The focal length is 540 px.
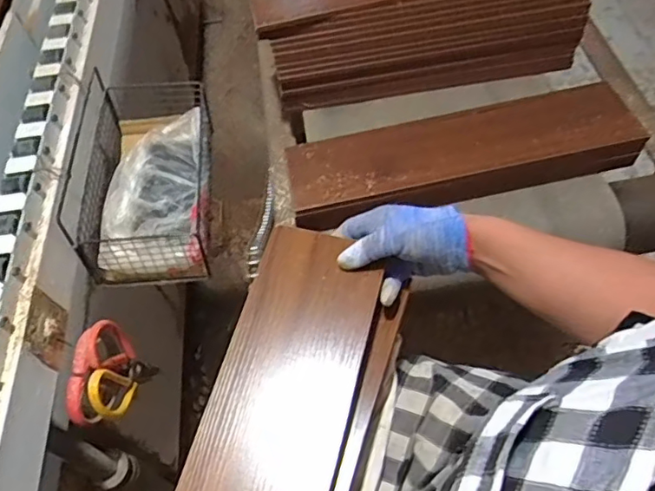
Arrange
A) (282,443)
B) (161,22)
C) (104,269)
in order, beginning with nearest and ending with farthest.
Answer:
(282,443) < (104,269) < (161,22)

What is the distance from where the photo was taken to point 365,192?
70.6 centimetres

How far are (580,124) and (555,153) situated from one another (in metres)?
0.062

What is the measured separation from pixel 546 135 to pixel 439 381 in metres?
0.383

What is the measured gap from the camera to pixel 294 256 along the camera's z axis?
0.534m

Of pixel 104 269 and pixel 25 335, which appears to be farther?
pixel 104 269

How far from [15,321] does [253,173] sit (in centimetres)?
145.0

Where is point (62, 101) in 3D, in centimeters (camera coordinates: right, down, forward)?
(-30.8, -16.8, 63.1)

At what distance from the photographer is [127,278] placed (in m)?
0.647

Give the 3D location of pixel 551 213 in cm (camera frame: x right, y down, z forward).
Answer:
(30.4, -4.3, 74.1)

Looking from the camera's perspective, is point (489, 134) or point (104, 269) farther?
point (489, 134)

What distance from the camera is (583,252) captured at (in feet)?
1.567

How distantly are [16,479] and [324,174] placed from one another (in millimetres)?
475

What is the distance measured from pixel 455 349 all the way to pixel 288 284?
2.886ft

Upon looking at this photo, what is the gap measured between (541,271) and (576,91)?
42.8cm

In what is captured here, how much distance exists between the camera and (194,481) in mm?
435

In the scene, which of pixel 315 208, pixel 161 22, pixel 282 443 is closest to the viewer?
pixel 282 443

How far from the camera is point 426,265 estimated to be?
0.508 metres

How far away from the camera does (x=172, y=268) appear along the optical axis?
2.100 ft

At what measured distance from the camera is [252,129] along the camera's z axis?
1968mm

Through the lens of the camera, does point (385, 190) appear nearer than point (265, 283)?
No

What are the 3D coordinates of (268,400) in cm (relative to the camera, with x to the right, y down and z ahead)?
(-5.0, 13.2, 46.5)

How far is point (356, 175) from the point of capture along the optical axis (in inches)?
28.56
